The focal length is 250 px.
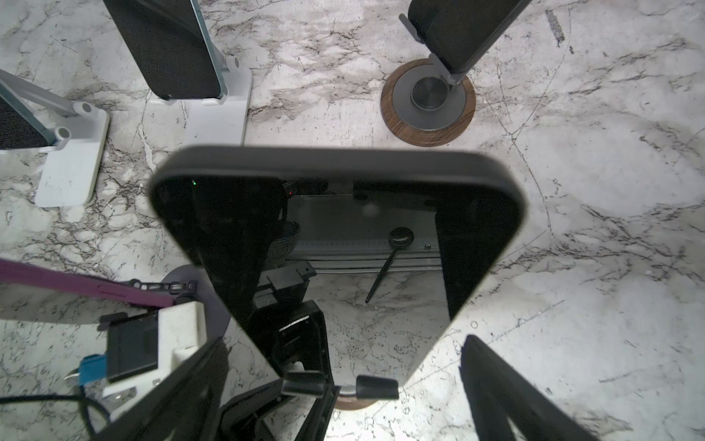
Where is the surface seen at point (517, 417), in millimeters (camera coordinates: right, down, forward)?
(47, 51, 66)

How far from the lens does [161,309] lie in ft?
0.55

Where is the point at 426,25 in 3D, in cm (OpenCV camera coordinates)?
(6.5, -13.5, 19.0)

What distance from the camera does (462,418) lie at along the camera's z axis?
192mm

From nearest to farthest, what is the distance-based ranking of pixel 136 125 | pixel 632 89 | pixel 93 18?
1. pixel 632 89
2. pixel 136 125
3. pixel 93 18

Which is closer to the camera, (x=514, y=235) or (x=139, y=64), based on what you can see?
(x=514, y=235)

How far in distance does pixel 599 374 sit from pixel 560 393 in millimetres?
32

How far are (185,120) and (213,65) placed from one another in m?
0.11

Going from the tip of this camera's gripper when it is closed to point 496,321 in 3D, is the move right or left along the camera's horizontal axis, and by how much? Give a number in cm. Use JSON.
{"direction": "right", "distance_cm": 12.7}

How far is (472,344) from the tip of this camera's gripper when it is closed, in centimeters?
4.7

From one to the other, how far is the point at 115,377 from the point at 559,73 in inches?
16.99

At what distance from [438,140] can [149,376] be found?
27.9cm

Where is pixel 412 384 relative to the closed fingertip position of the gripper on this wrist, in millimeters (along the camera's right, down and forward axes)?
(56, 79, 106)

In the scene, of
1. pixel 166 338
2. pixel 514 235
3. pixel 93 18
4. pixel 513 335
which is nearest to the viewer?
pixel 514 235

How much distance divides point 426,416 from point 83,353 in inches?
12.67

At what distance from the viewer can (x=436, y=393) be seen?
0.651 ft

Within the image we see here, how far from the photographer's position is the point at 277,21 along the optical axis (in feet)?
1.03

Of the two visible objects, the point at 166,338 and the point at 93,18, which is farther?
the point at 93,18

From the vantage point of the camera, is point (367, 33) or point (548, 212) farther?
point (367, 33)

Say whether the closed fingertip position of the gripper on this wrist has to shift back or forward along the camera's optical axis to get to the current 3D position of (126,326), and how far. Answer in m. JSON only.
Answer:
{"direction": "forward", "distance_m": 0.053}

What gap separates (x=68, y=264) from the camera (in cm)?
26.4

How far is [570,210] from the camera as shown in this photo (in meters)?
0.22

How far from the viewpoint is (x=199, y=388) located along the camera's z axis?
7.6 centimetres

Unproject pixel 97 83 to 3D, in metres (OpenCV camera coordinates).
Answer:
(-0.322, -0.158, 0.322)

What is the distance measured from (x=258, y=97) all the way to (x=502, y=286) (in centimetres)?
30.9

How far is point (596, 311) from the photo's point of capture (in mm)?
198

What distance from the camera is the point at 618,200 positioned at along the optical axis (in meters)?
0.22
